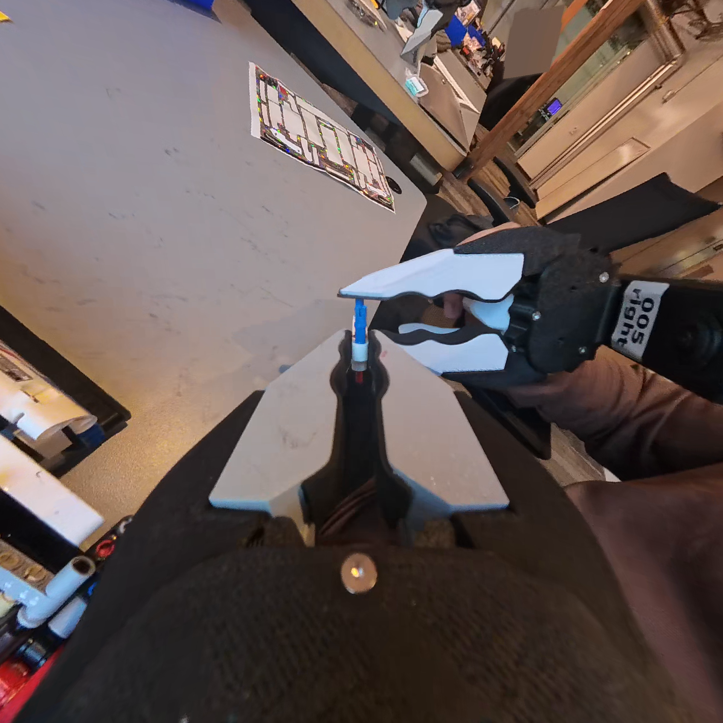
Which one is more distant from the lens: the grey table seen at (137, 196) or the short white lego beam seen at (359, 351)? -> the grey table
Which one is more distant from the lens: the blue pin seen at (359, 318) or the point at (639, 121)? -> the point at (639, 121)
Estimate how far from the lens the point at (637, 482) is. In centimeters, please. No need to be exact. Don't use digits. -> twenty-three centimetres
